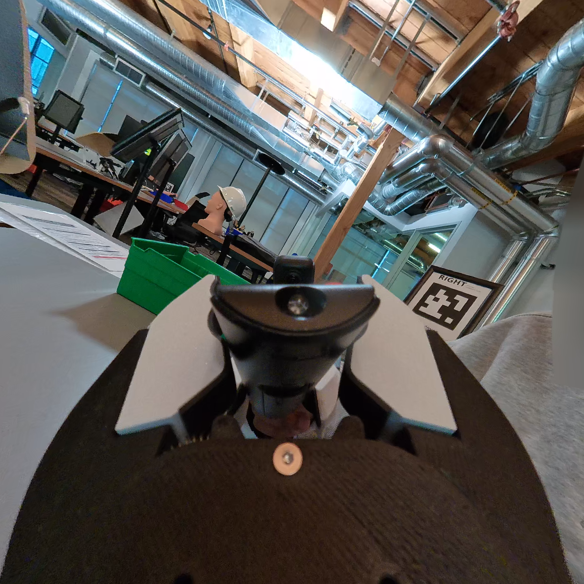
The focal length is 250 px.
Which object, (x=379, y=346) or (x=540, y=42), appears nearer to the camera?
(x=379, y=346)

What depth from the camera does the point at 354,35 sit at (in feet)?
8.718

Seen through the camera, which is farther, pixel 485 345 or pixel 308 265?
pixel 485 345

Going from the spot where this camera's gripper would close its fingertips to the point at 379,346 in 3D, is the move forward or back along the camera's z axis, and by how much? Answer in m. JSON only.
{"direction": "back", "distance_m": 0.063}

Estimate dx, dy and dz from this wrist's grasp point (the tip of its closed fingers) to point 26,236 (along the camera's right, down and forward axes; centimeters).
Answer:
(-47.8, -9.1, 29.8)

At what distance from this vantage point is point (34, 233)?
470 millimetres

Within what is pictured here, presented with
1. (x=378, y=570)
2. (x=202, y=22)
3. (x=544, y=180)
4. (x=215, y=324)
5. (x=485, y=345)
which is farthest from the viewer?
(x=202, y=22)

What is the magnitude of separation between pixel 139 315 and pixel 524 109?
3.815 meters

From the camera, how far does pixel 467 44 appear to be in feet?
6.793

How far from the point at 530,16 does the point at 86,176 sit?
3.863m

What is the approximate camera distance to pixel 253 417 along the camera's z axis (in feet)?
0.793

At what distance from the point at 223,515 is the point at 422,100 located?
3.577 meters

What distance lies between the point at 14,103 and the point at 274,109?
5061 millimetres

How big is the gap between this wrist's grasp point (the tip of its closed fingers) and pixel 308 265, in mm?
114

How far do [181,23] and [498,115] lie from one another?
15.763 ft

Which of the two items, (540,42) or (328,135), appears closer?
(540,42)

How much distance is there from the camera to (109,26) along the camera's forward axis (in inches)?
173.30

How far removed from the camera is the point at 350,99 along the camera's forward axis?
8.022 ft

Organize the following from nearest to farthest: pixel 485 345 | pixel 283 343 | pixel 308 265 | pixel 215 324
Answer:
pixel 283 343 < pixel 215 324 < pixel 308 265 < pixel 485 345

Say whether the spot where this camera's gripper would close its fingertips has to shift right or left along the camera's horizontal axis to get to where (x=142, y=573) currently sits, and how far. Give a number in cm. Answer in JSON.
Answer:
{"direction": "left", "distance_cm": 2.1}

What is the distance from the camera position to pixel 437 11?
2.169 metres

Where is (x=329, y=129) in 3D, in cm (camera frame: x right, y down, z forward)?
(68.6, -298.6, 450.9)

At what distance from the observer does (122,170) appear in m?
3.527

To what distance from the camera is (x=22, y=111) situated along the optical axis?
0.293 meters

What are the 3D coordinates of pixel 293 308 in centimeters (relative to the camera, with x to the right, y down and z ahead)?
(0.0, 0.4, 6.7)

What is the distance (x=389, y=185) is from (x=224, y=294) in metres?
4.290

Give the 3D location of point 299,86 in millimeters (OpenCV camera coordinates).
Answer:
(116, -3319, 3964)
